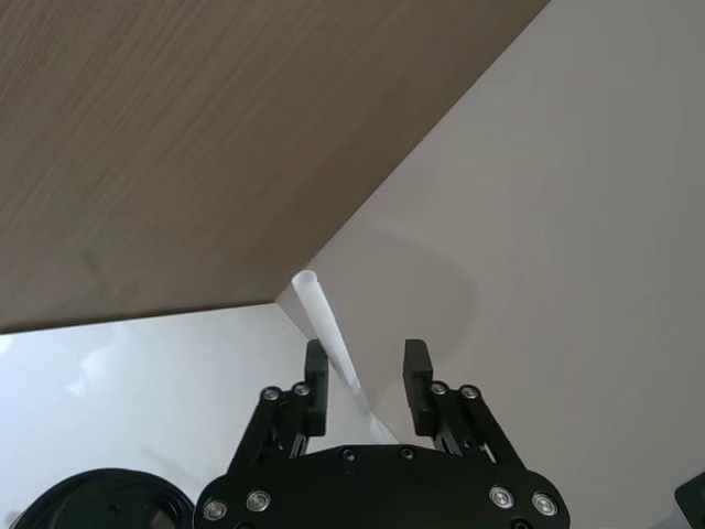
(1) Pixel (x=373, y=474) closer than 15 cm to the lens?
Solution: Yes.
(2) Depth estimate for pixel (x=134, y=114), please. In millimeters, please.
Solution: Depth: 275 mm.
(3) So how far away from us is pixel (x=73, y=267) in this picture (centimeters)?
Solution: 34.3 cm, roughly.
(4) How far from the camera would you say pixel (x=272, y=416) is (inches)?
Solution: Around 5.8 in.
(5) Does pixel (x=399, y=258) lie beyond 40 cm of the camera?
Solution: Yes.
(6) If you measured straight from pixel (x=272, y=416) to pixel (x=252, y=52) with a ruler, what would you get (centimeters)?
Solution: Around 26.3 cm, point to point.
